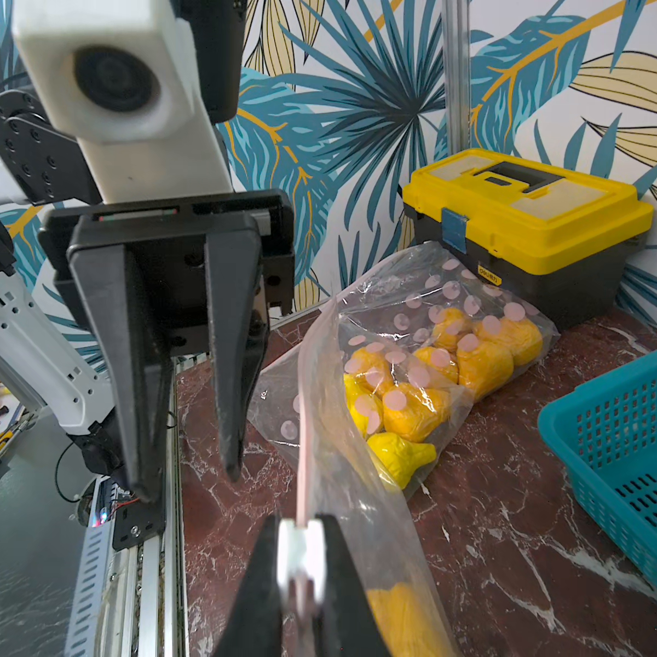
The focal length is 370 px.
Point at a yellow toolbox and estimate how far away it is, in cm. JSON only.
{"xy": [545, 226], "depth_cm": 46.1}
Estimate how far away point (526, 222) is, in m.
0.482
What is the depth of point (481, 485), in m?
0.430
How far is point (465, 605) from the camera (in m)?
0.353
